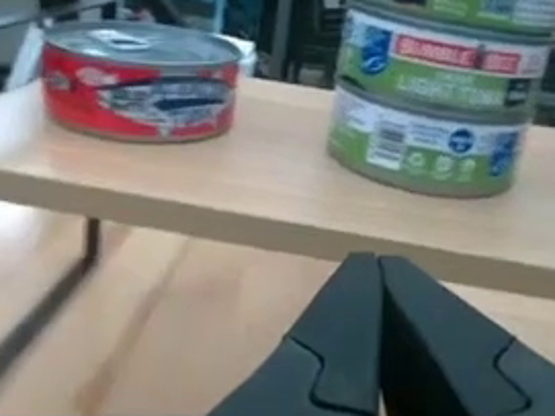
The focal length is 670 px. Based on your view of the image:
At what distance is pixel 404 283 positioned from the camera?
94 mm

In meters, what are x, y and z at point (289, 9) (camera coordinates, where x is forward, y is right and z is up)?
(2.861, 0.058, 0.869)

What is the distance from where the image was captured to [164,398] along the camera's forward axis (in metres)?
0.35

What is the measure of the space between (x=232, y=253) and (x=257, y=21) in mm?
2411

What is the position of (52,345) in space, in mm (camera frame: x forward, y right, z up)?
(381, -125, -76)

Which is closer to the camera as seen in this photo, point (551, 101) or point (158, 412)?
point (158, 412)

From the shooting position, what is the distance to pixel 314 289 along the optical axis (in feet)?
1.54

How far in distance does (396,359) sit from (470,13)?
6.79 inches

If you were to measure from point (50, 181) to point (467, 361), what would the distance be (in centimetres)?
18.5

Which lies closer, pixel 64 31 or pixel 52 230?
pixel 64 31

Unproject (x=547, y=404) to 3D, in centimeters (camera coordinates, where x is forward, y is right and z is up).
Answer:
(6.2, 2.5, -1.8)

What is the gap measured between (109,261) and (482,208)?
299mm

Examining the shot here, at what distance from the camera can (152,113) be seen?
26.3 centimetres

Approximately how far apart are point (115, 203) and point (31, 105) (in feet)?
0.31

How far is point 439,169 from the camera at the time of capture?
250mm

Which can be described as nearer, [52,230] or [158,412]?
[158,412]

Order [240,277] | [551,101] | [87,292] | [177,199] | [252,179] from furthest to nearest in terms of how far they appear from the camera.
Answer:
[551,101], [240,277], [87,292], [252,179], [177,199]

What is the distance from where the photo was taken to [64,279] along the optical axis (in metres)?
0.44

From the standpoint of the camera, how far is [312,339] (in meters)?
0.08

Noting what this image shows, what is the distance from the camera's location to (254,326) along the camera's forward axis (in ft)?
1.38

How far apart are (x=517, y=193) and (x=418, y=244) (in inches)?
2.95

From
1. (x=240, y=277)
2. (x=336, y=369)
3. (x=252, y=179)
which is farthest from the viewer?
(x=240, y=277)

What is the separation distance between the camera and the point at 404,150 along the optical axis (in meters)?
0.25
